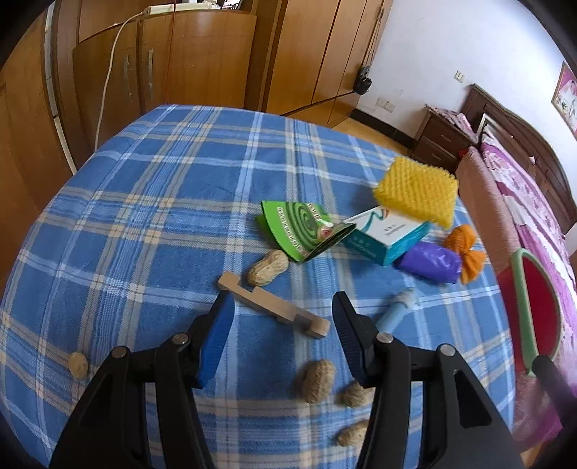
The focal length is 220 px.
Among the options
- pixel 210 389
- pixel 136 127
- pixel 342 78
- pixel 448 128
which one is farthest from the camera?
pixel 448 128

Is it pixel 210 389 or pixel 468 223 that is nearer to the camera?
pixel 210 389

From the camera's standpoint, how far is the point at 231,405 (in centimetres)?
9.7

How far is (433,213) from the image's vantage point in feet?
0.54

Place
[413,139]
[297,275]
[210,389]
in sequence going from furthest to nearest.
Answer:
[413,139] > [297,275] > [210,389]

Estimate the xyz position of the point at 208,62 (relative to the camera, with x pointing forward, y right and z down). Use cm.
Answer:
(44.4, -21.3, -49.0)

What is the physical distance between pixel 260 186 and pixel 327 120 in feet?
4.57

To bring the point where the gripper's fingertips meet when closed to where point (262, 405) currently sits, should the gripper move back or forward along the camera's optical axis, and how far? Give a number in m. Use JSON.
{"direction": "back", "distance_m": 0.030}

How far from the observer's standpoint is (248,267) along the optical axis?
0.15 meters

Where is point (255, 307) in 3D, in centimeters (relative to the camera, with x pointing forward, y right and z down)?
(13.5, -1.9, 4.4)

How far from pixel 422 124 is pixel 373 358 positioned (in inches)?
80.86

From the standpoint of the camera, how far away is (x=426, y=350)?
68 millimetres

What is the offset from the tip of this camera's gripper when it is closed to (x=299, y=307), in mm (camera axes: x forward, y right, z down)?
(3, 9, 8)

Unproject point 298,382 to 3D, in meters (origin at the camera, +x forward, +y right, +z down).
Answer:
(0.113, 0.008, 0.086)

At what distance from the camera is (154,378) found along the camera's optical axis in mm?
60

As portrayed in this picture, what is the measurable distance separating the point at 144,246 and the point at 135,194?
65 millimetres

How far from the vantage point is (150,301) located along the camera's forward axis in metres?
0.12

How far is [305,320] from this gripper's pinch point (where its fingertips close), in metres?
0.02

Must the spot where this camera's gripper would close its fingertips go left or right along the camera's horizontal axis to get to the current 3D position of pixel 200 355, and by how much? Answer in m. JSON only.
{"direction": "left", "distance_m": 0.031}

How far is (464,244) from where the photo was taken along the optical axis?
0.635 feet

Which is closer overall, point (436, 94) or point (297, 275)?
point (297, 275)

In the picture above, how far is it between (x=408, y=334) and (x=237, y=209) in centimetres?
17.5

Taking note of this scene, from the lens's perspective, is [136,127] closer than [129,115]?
Yes

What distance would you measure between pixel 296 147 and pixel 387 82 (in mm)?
2026

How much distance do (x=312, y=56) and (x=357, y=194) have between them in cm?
83.5

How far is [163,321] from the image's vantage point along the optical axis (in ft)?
0.39

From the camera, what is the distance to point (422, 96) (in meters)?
1.41
